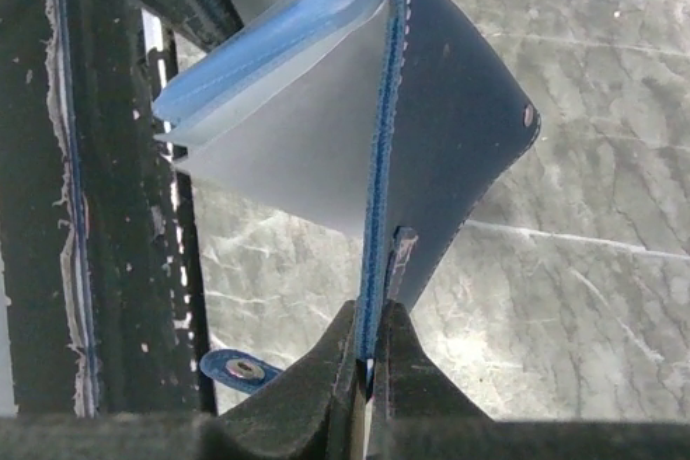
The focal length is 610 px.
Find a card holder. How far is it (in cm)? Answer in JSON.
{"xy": [376, 166], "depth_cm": 10.3}
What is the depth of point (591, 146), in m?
0.24
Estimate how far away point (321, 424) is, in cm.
7.5
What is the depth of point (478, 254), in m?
0.25
